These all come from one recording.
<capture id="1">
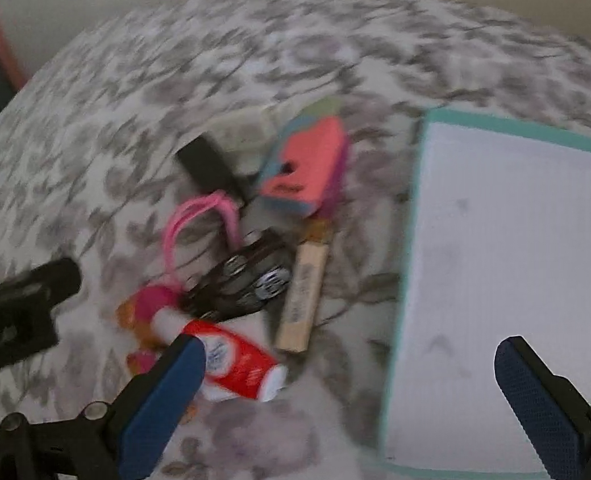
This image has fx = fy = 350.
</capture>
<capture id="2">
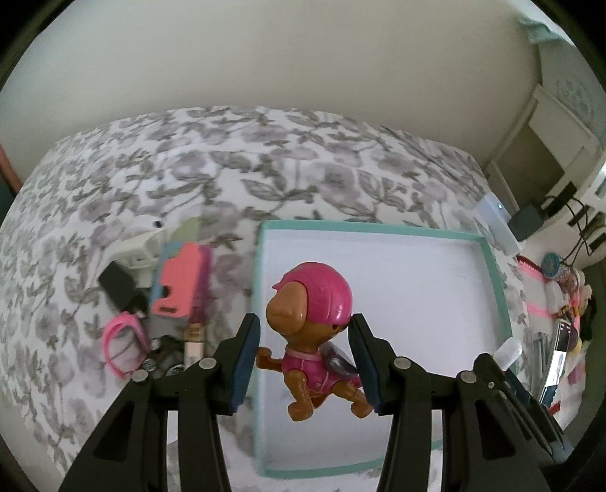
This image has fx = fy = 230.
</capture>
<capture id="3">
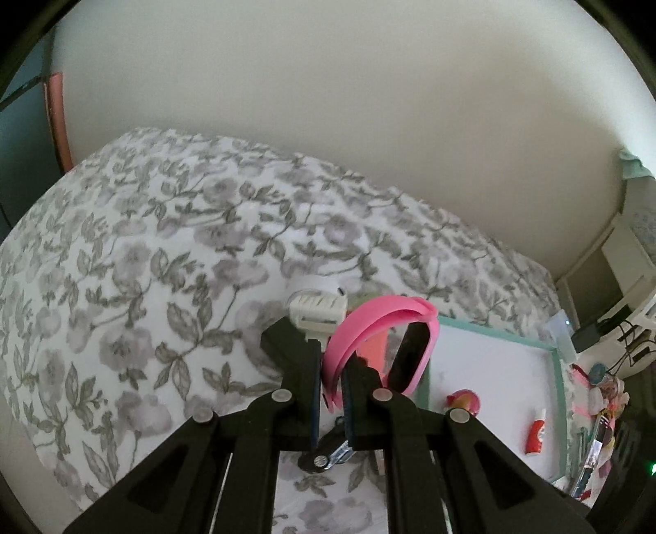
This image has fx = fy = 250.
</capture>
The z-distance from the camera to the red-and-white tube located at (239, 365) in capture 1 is 15 centimeters.
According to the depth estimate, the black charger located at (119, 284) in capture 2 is 17 centimeters from the camera.
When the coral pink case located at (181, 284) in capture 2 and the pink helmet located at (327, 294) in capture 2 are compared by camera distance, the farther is the coral pink case.
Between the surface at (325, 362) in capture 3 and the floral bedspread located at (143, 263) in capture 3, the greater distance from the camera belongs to the floral bedspread located at (143, 263) in capture 3.
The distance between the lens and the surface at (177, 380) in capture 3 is 20 centimeters.
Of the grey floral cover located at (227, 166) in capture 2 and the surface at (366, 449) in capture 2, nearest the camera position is the surface at (366, 449) in capture 2.
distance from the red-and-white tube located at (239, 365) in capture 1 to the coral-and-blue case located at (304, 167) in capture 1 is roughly 12 centimeters
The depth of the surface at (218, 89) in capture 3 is 42 centimeters.
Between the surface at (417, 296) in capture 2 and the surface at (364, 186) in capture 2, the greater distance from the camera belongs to the surface at (364, 186) in capture 2.
